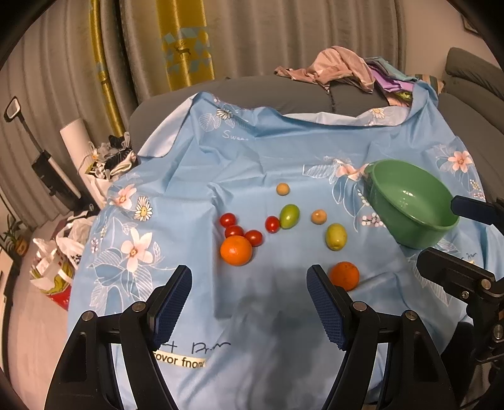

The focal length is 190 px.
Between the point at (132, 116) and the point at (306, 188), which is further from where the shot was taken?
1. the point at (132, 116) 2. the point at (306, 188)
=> 1
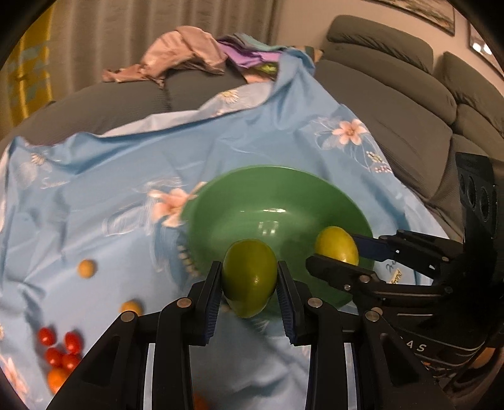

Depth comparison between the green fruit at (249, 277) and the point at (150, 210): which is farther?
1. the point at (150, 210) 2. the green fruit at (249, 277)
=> 1
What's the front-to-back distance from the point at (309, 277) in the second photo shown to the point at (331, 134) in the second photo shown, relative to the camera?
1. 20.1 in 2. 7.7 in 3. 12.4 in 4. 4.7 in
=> 3
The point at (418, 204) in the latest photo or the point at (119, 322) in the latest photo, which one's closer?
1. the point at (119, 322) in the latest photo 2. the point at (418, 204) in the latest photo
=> 1
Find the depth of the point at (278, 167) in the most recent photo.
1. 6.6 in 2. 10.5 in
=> 2
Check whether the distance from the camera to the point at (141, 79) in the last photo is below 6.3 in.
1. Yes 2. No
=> 2
